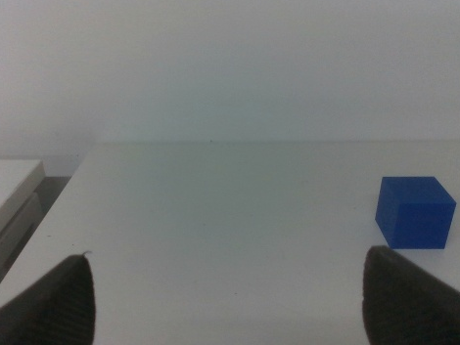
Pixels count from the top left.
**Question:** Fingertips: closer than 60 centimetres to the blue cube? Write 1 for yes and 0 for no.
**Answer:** 1

